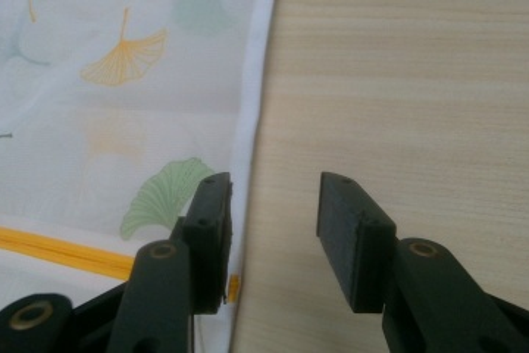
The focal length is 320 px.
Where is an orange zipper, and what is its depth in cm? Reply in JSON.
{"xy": [30, 246], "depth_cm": 19.6}
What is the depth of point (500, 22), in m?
0.14
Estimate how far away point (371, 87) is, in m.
0.15
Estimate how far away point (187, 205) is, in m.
0.17
